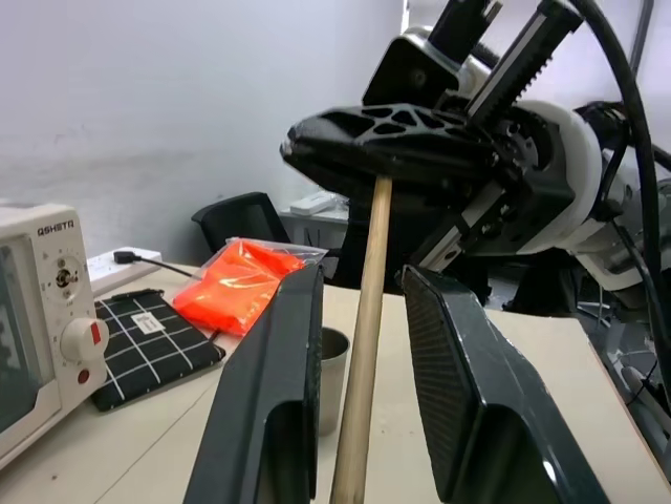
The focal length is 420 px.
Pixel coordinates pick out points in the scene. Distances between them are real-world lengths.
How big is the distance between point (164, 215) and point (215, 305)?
0.36m

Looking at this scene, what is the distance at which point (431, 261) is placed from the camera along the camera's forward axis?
0.557 feet

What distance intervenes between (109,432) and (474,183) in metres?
0.38

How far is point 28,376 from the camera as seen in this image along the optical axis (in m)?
0.31

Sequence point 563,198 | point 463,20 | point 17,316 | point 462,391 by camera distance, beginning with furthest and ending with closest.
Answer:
point 17,316 > point 463,20 > point 563,198 > point 462,391

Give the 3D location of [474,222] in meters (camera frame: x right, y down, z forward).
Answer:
(0.051, -0.011, 0.149)

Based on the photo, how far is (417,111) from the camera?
0.14m

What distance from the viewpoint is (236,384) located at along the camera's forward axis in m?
0.06

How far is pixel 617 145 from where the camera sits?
0.17 m

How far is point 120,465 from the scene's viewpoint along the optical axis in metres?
0.33

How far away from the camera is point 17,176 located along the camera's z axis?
1.930 ft

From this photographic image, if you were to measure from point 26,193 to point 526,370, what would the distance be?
0.73m

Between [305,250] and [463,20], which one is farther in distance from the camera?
[305,250]

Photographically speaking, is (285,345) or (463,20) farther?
(463,20)

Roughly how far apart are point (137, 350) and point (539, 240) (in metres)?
0.44

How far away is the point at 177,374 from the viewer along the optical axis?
1.441 feet

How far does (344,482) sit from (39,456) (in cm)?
38.6

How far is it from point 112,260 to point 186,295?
0.20 metres

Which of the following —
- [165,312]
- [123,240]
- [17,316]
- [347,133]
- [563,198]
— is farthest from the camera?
[123,240]

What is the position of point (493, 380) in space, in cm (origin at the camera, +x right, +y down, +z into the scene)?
(2.4, 1.9, 6.1)

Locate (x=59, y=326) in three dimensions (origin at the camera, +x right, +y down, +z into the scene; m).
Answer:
(-0.217, 0.058, 0.326)

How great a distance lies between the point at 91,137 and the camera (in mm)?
704
